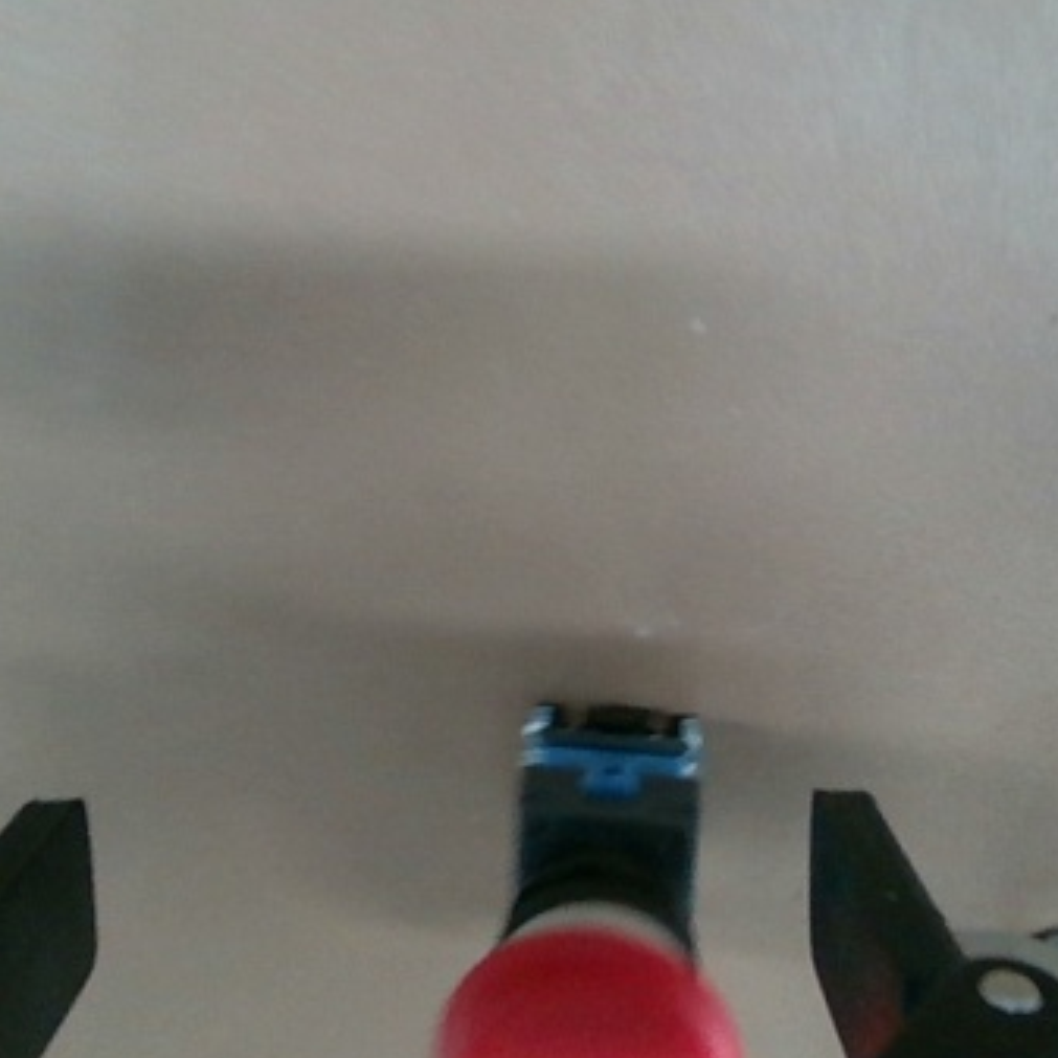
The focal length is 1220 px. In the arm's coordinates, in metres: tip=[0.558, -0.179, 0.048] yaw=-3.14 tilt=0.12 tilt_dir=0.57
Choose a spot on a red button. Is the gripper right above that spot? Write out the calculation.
Red button: at (588, 1025)
Spot straight below the gripper: (509, 658)
Gap right in the image ~ 0.018 m
Gap up in the image ~ -0.018 m
Image right, in the arm's axes = (cos(yaw), sin(yaw)) = (cos(-3.14), sin(-3.14)) = (-1.000, -0.002)
Image up, in the arm's axes = (-sin(yaw), cos(yaw)) = (0.002, -1.000)
Move = gap right * image right + gap up * image up = 0.018 * (-1.000, -0.002) + (-0.018) * (0.002, -1.000) = (-0.018, 0.018) m
Target = tip + move = (0.558, -0.179) + (-0.018, 0.018) = (0.540, -0.161) m
Length of the move = sqrt((-0.018)**2 + 0.018**2) = 0.025 m
Lined up (within 0.02 m)? 0.025 >= 0.02, so no
